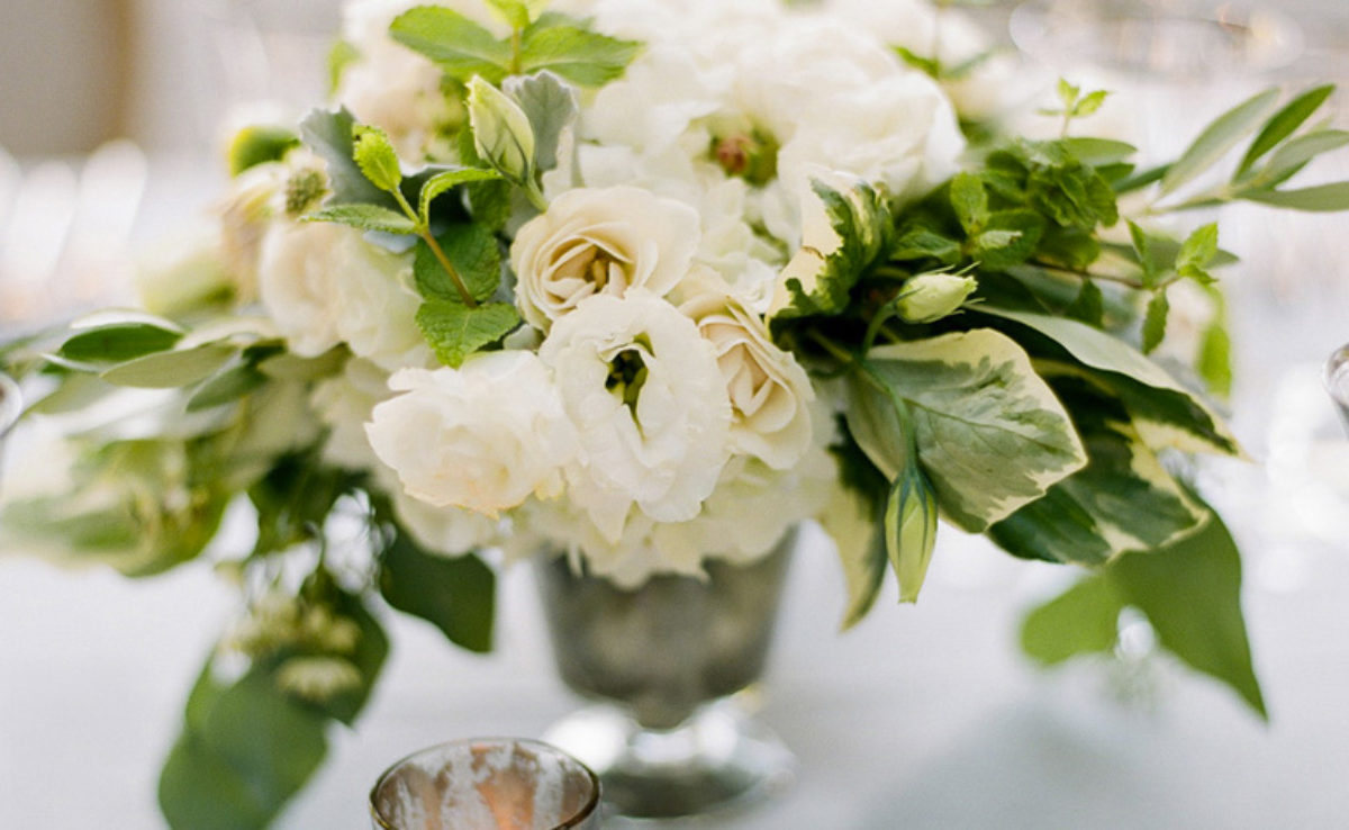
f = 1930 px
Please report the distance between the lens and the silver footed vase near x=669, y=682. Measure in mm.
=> About 672mm
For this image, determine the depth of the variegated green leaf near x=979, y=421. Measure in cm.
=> About 51.5cm
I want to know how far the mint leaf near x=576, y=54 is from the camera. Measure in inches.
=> About 21.7in
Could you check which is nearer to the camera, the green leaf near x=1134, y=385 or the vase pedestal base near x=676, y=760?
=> The green leaf
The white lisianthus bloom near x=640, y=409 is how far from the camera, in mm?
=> About 503mm
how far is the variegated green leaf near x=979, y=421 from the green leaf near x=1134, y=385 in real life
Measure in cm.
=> About 6.4cm
